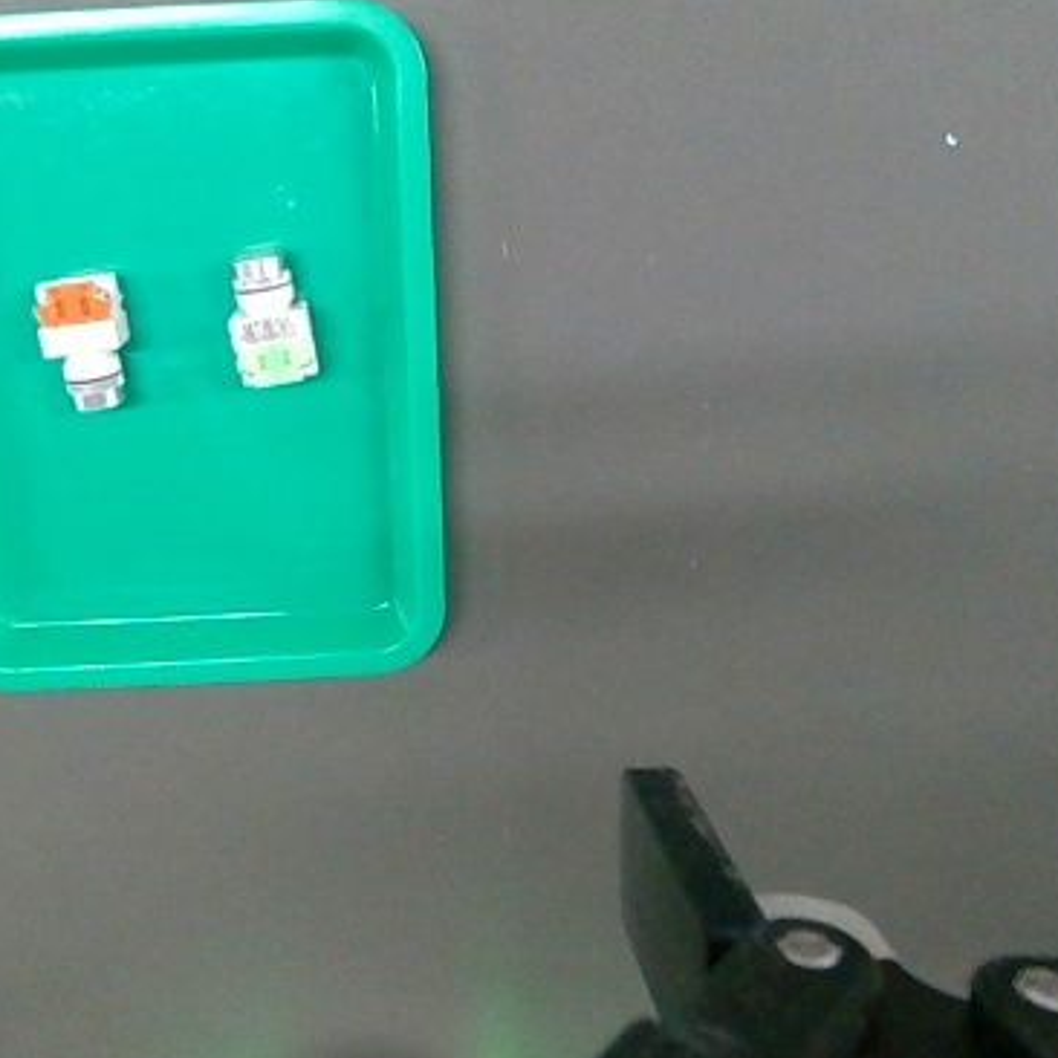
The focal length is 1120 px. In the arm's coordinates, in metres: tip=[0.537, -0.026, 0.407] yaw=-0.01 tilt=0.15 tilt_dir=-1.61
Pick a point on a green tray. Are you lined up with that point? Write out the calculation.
Green tray: pixel (218, 527)
Spot straight below the gripper: (352, 357)
Gap right in the image: about -0.072 m
Gap up in the image: about -0.090 m
Image right, in the arm's axes = (cos(yaw), sin(yaw)) = (cos(-0.01), sin(-0.01)) = (1.000, -0.010)
Image up, in the arm's axes = (-sin(yaw), cos(yaw)) = (0.010, 1.000)
Move = gap right * image right + gap up * image up = -0.072 * (1.000, -0.010) + (-0.090) * (0.010, 1.000) = (-0.073, -0.089) m
Goal = tip + move = (0.537, -0.026) + (-0.073, -0.089) = (0.464, -0.115) m
Distance to move = sqrt((-0.073)^2 + (-0.089)^2) = 0.115 m
Lined up (within 0.02 m)? 0.115 >= 0.02, so no
